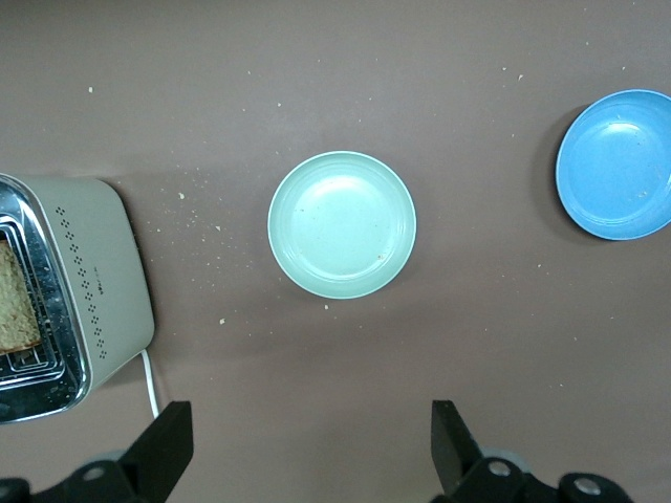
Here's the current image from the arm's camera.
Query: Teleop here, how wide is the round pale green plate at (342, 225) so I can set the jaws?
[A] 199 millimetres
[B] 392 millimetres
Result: [A] 199 millimetres
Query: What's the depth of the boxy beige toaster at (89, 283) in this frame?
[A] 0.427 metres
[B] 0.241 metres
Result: [A] 0.427 metres
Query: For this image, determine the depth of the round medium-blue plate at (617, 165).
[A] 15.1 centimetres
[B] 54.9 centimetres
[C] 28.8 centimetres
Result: [B] 54.9 centimetres
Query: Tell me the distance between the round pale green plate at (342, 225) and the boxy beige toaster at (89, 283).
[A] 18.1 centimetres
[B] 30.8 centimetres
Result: [B] 30.8 centimetres
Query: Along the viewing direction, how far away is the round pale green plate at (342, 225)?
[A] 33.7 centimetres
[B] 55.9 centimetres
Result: [B] 55.9 centimetres
